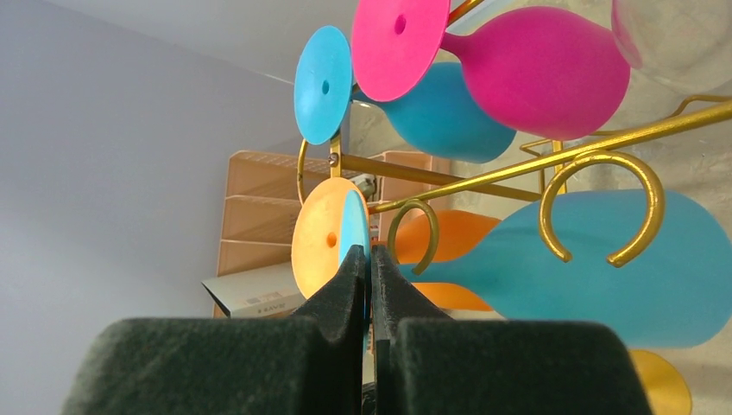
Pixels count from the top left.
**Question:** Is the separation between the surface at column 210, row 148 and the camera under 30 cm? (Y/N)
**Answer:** N

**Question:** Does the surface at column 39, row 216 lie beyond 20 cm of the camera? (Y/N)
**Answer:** Y

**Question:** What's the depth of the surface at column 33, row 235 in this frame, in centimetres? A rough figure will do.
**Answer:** 59

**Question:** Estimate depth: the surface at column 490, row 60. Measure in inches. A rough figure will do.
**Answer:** 8

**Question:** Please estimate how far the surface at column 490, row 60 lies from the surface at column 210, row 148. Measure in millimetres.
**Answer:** 668

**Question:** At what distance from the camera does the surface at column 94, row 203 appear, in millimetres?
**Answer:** 633

